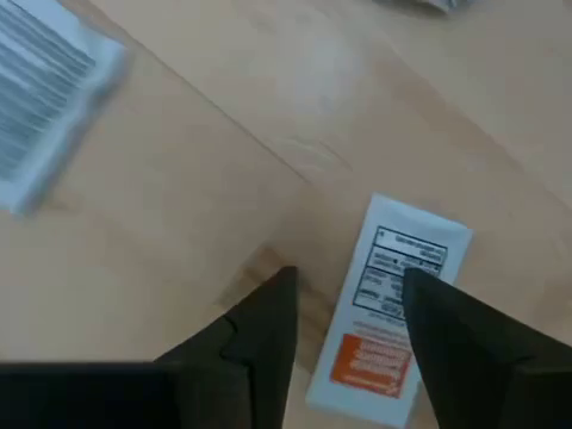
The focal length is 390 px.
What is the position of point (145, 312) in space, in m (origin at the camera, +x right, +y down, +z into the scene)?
(-0.040, 0.028, 0.114)

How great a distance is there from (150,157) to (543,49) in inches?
4.53

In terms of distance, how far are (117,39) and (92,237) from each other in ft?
0.18

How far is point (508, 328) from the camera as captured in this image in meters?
0.07

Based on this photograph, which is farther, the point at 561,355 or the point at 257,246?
the point at 257,246

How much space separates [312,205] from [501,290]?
0.199 ft

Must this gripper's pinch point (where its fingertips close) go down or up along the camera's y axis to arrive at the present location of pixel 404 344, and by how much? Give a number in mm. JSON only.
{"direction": "down", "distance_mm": 20}

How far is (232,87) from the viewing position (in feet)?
0.36

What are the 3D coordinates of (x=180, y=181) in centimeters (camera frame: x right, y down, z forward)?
(-2.9, -0.9, 11.1)

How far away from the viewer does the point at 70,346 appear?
116mm

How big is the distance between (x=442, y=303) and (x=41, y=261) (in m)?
0.11

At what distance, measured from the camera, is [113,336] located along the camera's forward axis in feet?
0.38

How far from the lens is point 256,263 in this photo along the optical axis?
112mm

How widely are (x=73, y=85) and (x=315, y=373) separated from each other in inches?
4.16

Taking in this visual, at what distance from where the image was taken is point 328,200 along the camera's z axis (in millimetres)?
110

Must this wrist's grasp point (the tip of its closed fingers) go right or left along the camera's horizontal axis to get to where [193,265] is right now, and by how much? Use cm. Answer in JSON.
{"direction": "left", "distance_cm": 4.5}

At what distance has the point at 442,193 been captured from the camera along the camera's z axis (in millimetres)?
108

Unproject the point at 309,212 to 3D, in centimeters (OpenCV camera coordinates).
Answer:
(0.7, 0.0, 11.0)

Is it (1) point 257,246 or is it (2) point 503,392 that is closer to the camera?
(2) point 503,392

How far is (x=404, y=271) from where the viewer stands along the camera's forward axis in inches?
4.29

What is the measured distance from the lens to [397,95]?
10.7 centimetres

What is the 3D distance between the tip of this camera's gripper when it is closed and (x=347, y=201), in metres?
0.02

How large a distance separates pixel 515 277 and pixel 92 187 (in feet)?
0.41

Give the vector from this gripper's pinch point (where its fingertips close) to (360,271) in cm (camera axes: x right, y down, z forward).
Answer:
(0.3, -0.3, 0.3)
